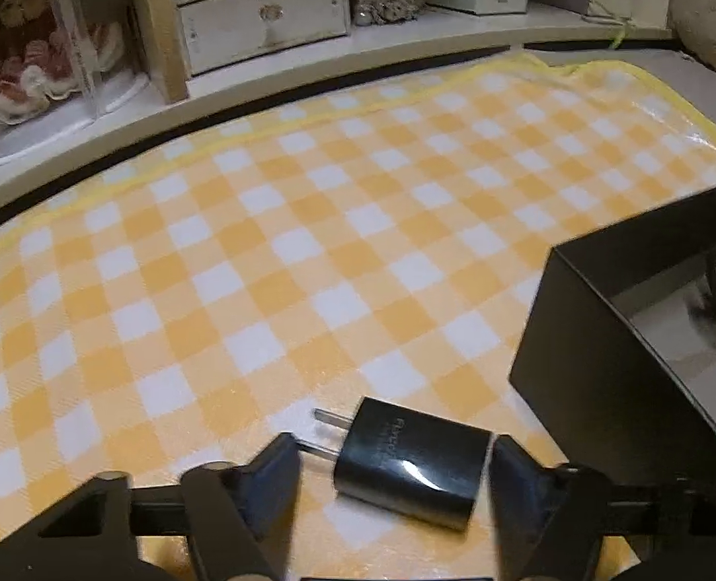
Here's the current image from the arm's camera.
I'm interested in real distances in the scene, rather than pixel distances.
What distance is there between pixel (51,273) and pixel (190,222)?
roughly 7.6 centimeters
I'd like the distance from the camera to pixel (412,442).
roughly 14.2 centimeters
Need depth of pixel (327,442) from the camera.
roughly 16.2 centimeters
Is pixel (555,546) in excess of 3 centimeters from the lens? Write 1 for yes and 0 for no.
1
